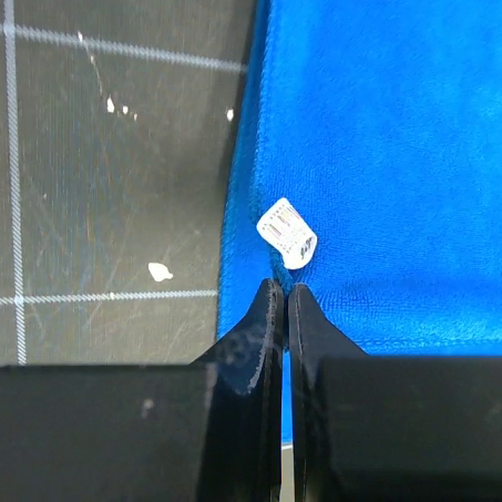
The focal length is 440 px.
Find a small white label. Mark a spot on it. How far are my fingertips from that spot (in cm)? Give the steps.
Where the fingertips would meet: at (286, 291), depth ≈ 14.9 cm
Small white label: at (280, 225), depth ≈ 15.6 cm
Forward = object depth - fingertip depth = 15.6 - 14.9 = 0.7 cm
Right of the fingertips ≈ -0.2 cm
Down from the fingertips ≈ -2.3 cm
Distance = sqrt(forward^2 + right^2 + down^2) = sqrt(0.7^2 + (-0.2)^2 + (-2.3)^2) = 2.4 cm
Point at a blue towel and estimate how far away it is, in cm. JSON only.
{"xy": [448, 120], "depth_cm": 21.6}
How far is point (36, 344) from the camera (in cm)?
19.6
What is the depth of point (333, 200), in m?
0.190
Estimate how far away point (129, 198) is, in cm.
19.2
